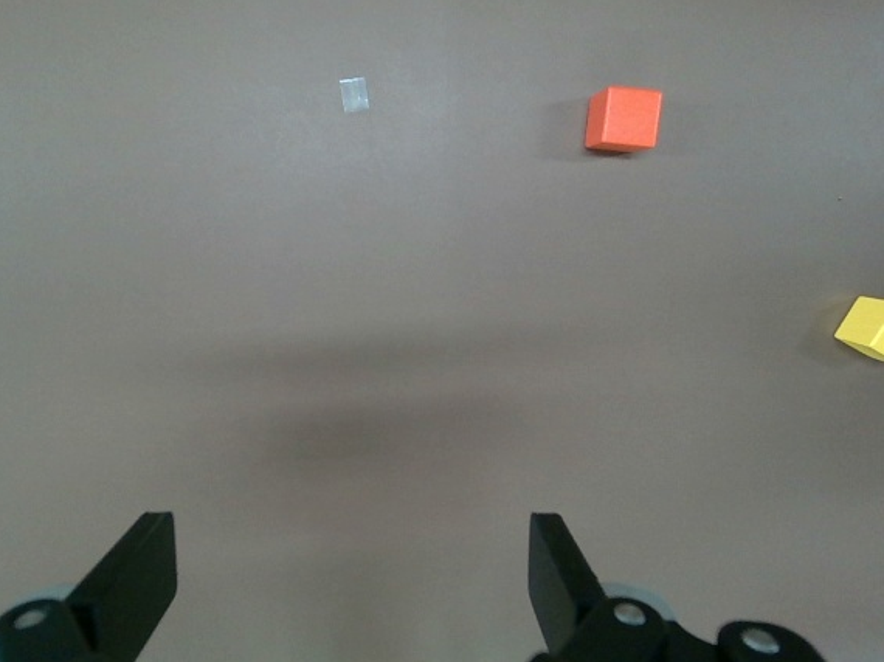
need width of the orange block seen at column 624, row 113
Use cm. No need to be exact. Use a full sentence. The orange block seen at column 624, row 113 has a width of 6 cm.
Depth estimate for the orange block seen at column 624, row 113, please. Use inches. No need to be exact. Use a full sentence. The orange block seen at column 624, row 113 sits 21 in from the camera.
